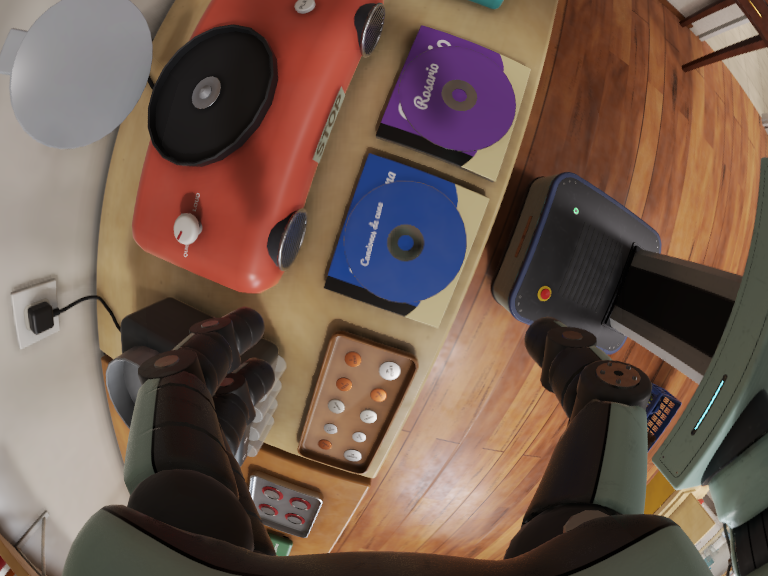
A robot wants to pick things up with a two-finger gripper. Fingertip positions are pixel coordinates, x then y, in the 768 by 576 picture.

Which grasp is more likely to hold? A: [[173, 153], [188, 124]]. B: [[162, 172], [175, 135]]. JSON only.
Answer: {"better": "B", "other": "misses"}

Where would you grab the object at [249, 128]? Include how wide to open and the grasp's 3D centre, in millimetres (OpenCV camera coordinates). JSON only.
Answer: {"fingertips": [[164, 169], [177, 144]], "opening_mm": 27, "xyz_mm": [-193, -118, 209]}

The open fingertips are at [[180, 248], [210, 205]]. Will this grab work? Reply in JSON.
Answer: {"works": true}

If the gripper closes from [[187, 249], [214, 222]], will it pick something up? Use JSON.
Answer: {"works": true}

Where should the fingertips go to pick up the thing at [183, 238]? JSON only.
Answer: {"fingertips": [[193, 199], [197, 254]]}

